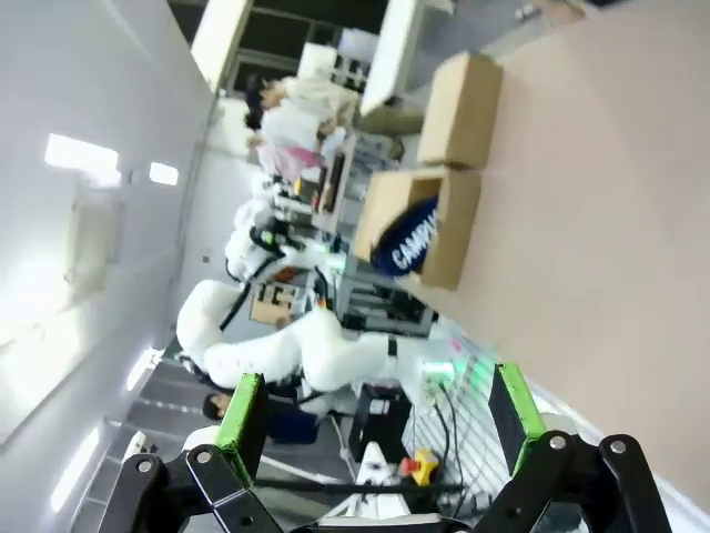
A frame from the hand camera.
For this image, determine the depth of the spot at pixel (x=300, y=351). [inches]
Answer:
about 38.4 inches
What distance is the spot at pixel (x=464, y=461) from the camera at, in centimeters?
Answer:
about 87.5 centimeters
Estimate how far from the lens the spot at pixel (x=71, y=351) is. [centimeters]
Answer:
about 250.0 centimeters
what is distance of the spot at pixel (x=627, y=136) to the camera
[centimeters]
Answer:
about 41.9 centimeters
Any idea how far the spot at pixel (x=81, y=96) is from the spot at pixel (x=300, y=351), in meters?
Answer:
about 2.294 meters
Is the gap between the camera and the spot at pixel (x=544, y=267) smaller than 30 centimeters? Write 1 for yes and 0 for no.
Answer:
0
